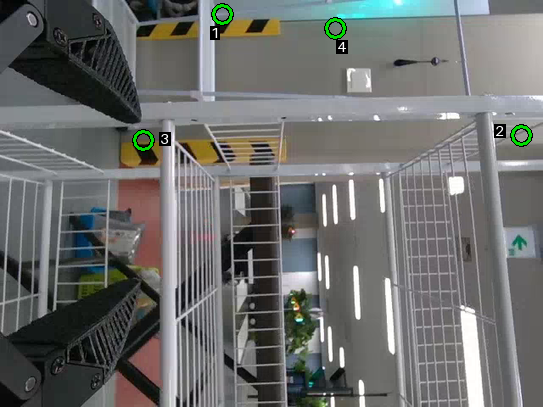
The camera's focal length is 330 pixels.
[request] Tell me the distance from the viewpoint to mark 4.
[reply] Roughly 5.4 feet from the viewpoint.
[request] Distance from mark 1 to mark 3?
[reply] 2.4 feet or so.
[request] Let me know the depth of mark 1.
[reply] Close to 5.4 feet.
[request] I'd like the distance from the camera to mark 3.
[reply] I'd estimate 5.3 feet.
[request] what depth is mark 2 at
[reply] I'd say 5.1 feet.
